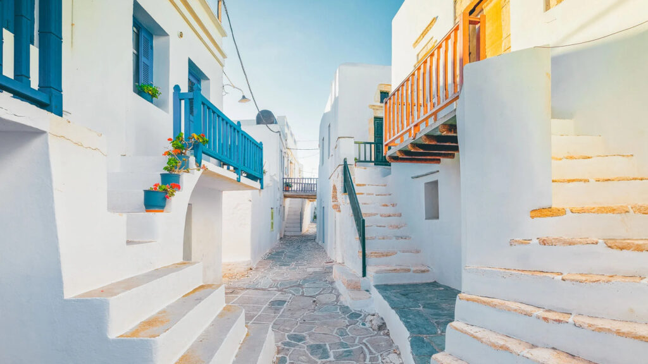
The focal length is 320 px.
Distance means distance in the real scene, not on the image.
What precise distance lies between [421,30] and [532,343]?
285 inches

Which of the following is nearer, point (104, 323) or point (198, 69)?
point (104, 323)

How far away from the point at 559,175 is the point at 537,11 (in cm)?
257

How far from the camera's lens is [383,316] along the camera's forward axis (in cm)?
522

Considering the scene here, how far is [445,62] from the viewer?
4188mm

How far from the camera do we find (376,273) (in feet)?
20.1

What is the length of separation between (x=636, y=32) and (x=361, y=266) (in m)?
5.23

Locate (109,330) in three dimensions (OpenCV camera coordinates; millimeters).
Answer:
(-1253, 872, 1895)

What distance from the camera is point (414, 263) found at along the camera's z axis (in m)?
6.64

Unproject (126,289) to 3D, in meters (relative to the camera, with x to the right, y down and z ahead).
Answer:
(-1.27, 0.69, 2.08)

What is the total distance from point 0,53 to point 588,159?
472 centimetres

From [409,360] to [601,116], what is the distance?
3.54 m

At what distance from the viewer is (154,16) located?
16.1 ft

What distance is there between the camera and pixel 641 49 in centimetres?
331

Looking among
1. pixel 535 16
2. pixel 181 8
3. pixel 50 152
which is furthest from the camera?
pixel 181 8

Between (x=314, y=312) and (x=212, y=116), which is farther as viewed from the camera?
(x=314, y=312)

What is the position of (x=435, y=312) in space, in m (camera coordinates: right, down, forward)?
(1.56, 1.82, 4.51)

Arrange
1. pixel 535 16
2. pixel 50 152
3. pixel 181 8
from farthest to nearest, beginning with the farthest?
pixel 181 8
pixel 535 16
pixel 50 152

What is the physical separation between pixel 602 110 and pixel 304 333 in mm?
4853

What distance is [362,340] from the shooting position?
471 centimetres

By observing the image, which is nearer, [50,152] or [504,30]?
[50,152]

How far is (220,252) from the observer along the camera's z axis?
25.3 feet

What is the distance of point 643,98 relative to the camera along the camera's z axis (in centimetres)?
330
